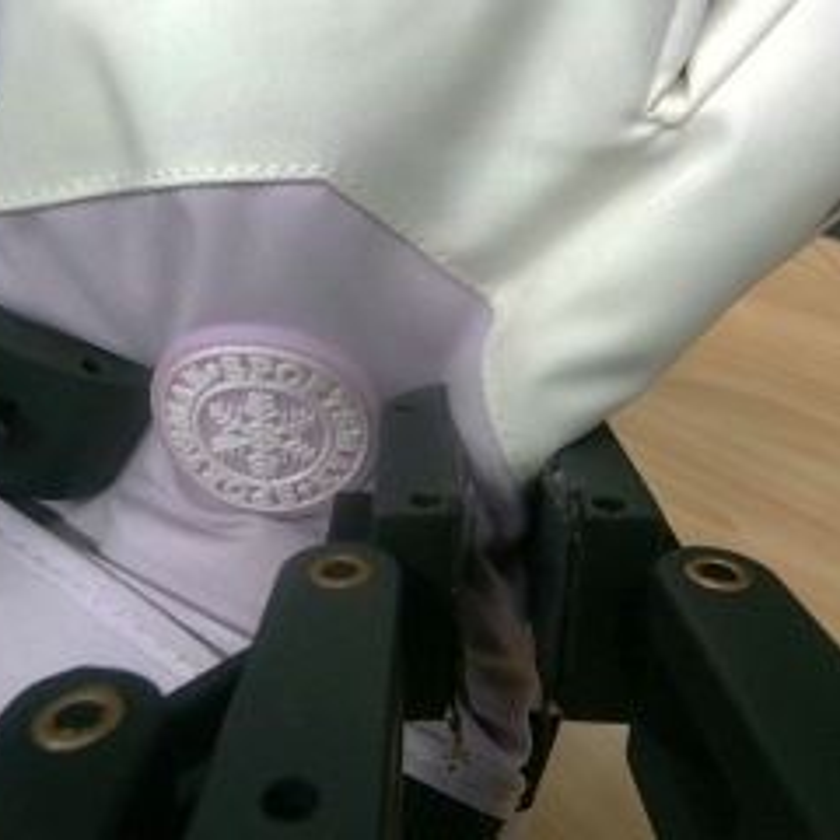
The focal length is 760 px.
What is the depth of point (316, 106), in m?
0.077
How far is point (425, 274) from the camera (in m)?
0.084
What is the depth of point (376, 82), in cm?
7.6
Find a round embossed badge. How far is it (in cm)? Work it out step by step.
Location: (264, 411)
Edge pixels: (162, 427), (369, 427)
Size in the image = 369 - 162 = 207 px
True size ≈ 2.5 cm
Distance = focal length × true size / size in the image = 760 × 2.5 / 207 = 9.2 cm
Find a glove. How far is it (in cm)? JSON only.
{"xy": [334, 201], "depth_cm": 8.0}
